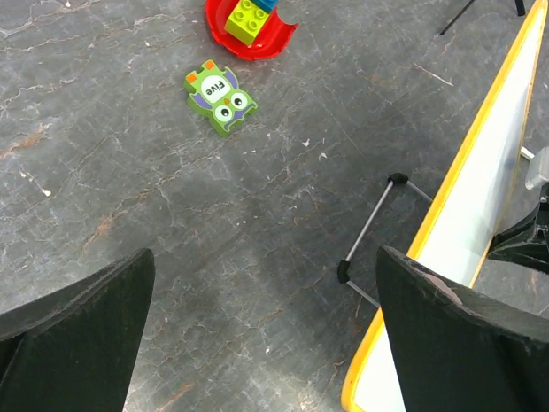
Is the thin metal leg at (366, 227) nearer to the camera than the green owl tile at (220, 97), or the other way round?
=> green owl tile
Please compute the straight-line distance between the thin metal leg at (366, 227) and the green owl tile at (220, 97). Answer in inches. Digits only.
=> 8.6
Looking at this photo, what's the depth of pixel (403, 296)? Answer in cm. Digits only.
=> 11.8
